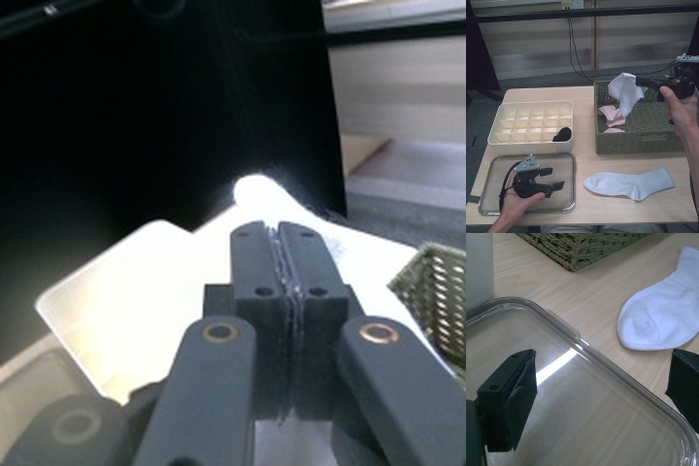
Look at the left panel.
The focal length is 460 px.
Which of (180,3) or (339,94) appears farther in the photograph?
(339,94)

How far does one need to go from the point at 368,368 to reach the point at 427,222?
1719mm

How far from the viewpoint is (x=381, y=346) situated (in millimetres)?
68

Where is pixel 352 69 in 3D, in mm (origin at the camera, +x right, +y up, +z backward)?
(444, 607, -1682)

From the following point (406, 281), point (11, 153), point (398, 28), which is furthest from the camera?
point (11, 153)

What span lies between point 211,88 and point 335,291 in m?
1.644

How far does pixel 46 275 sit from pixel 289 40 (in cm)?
103.2

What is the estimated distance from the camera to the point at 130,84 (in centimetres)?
143.7

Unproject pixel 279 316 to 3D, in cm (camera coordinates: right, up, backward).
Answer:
(0.8, -1.5, -8.3)

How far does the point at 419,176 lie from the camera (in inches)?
74.94

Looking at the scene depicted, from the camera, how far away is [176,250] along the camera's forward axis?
0.614m

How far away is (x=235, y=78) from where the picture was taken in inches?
60.62

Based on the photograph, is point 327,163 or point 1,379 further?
point 327,163

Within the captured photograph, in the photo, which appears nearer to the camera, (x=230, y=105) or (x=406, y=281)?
(x=406, y=281)

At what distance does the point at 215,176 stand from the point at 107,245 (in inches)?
19.43

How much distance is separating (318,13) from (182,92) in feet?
1.746

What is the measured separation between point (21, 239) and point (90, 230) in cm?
21.5

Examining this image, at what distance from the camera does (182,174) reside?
64.95 inches

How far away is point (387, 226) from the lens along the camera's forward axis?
169.3cm

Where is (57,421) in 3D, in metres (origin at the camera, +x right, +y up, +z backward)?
(-0.021, -0.023, -0.055)

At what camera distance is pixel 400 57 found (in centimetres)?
152.3

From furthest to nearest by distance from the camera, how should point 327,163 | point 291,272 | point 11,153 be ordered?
point 327,163 → point 11,153 → point 291,272

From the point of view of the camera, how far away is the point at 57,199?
1381 millimetres
